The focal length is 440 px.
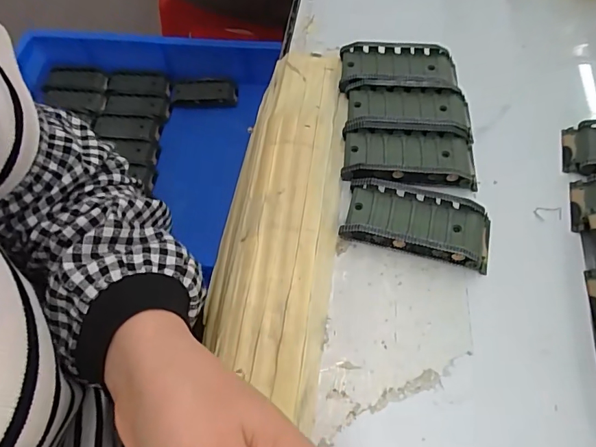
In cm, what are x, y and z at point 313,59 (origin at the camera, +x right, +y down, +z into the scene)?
(1.3, -14.1, 38.6)

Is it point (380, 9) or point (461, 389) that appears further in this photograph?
point (380, 9)

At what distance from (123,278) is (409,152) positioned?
21.4 cm

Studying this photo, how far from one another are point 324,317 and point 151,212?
0.427 ft

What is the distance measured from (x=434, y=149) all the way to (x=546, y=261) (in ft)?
0.35

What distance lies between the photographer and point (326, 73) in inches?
14.96

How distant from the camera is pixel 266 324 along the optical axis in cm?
26.4

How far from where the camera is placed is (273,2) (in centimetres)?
82.3

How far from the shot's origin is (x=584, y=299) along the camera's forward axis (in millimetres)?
286

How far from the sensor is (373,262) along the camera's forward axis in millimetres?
295

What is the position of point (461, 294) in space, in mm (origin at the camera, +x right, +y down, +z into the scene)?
(106, 46, 287)

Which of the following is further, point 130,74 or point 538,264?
point 130,74

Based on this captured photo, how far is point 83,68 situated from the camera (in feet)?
2.28

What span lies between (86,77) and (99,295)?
0.59m

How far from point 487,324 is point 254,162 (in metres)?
0.20

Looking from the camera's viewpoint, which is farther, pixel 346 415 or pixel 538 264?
pixel 538 264

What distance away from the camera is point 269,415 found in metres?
0.18

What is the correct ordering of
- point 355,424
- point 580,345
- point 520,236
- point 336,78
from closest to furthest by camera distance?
1. point 355,424
2. point 580,345
3. point 520,236
4. point 336,78

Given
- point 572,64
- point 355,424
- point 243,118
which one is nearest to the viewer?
point 355,424

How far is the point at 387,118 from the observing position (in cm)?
33.6

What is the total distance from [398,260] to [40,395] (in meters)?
0.21

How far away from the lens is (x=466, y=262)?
284 millimetres

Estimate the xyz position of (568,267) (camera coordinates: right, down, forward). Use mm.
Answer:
(180, 29, 298)
